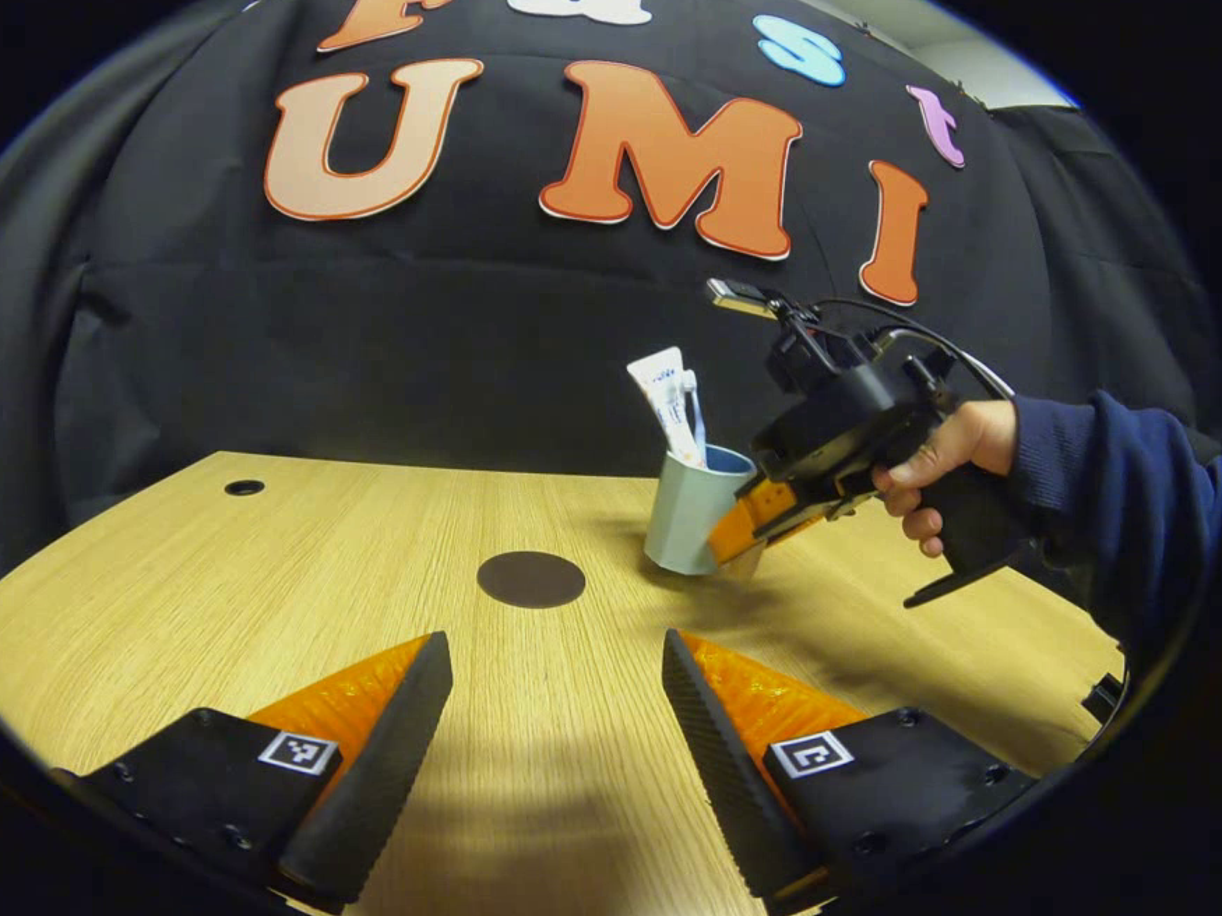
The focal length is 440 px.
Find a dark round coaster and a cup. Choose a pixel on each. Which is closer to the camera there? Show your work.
Dark round coaster: at (534, 580), depth ≈ 37.4 cm
Cup: at (694, 496), depth ≈ 33.7 cm
Compare the depths: 33.7 < 37.4
Answer: cup
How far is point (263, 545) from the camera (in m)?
0.347
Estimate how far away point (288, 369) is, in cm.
54.4
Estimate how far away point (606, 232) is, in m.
0.546
